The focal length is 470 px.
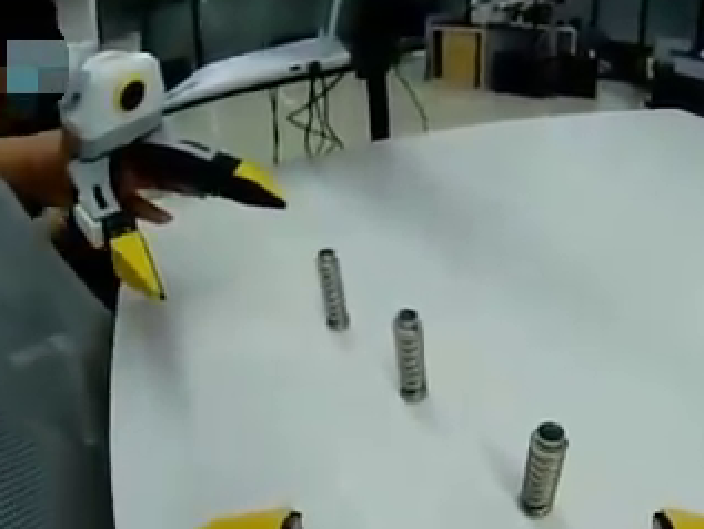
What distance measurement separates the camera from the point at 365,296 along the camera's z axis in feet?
1.217

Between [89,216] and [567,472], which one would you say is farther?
[89,216]

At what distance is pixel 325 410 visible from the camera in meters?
0.271

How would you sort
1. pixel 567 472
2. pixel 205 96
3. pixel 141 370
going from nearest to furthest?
pixel 567 472 → pixel 141 370 → pixel 205 96

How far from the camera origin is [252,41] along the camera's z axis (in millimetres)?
4692

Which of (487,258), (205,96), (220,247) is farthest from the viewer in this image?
(205,96)

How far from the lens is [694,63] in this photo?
10.720 feet

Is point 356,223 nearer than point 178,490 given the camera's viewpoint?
No

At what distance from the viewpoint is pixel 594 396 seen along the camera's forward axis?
0.243 meters

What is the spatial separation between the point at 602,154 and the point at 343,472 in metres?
0.628

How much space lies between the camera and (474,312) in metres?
0.334

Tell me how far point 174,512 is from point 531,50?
5.177 m

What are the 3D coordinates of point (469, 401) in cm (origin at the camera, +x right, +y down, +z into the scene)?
(6.7, 7.9, 25.9)

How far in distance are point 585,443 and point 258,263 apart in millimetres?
326

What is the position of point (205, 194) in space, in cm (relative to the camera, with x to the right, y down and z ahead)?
(-11.6, -5.6, 35.5)

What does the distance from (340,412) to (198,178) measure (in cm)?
20.5

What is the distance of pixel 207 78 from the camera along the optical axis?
628 millimetres

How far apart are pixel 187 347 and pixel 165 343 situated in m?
0.025

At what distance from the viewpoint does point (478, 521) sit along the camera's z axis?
0.625 ft

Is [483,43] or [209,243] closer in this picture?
[209,243]

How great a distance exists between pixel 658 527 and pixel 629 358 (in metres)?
0.225

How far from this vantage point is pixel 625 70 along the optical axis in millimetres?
4107

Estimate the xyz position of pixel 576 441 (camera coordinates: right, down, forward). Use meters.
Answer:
(0.118, 0.095, 0.219)
